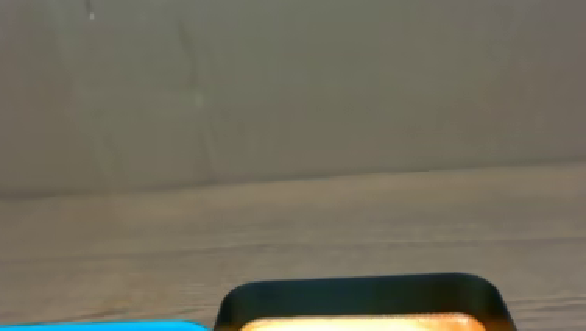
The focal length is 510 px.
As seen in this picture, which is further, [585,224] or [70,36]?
[70,36]

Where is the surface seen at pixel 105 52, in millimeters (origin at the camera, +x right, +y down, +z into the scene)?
(-217, -130, 584)

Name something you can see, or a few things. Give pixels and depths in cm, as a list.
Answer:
- plain brown panel (279, 47): 56.9 cm

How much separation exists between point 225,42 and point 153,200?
212mm

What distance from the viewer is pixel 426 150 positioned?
1.989 feet

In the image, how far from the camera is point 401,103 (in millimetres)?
585

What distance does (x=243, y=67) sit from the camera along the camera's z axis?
22.86 inches

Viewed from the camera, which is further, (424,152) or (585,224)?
(424,152)

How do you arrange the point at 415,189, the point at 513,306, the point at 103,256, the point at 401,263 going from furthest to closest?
1. the point at 415,189
2. the point at 103,256
3. the point at 401,263
4. the point at 513,306

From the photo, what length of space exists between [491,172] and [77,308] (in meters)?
0.464

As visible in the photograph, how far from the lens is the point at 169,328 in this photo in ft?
1.199

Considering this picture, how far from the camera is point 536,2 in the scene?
53.3 cm

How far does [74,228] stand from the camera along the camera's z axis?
0.574 m

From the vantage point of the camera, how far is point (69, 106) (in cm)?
61.6

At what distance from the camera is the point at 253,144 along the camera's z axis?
0.618m

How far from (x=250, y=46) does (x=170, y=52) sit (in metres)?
0.092

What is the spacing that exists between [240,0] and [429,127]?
0.834 feet

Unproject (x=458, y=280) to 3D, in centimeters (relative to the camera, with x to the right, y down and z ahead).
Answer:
(11.6, 8.0, 35.2)
